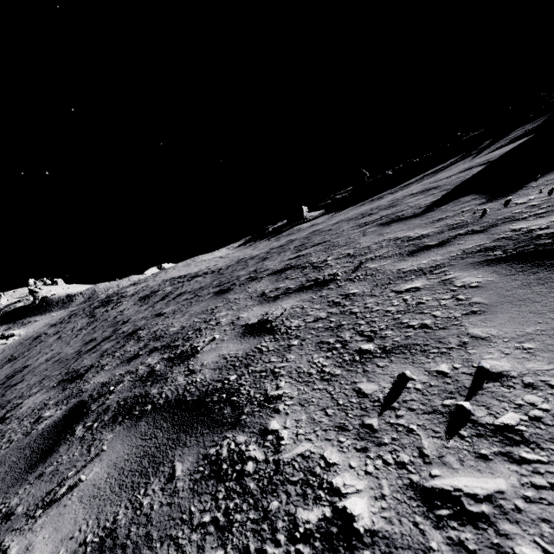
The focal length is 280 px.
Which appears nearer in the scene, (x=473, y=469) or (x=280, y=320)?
(x=473, y=469)

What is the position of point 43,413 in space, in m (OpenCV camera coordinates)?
(-2.76, 1.61, 3.28)

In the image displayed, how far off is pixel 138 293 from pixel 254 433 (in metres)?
25.3

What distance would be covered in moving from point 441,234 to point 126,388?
3830 mm

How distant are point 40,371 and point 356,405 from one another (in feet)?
32.6

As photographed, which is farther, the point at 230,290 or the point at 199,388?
the point at 230,290

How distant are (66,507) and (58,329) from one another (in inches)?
931

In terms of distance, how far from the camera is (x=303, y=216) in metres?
45.5

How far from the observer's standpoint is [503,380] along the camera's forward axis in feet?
3.31

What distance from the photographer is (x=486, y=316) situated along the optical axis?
4.65 feet

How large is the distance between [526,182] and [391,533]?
5046 millimetres

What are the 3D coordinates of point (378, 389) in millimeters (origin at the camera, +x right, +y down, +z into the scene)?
(454, 501, 1237)

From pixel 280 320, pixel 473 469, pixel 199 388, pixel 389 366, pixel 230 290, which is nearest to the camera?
pixel 473 469

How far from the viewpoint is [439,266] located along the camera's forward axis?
2350 mm

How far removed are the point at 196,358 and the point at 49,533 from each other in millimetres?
1512

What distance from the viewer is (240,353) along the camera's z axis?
234cm

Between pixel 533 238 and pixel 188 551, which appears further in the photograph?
pixel 533 238

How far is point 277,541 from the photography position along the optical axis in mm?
810

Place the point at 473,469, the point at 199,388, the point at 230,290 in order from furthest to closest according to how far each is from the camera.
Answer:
the point at 230,290
the point at 199,388
the point at 473,469

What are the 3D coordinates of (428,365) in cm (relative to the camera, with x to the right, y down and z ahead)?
(68, 40, 125)

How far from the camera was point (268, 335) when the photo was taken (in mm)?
2475

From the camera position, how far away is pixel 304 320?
96.6 inches

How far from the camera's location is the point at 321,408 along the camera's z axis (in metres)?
1.27
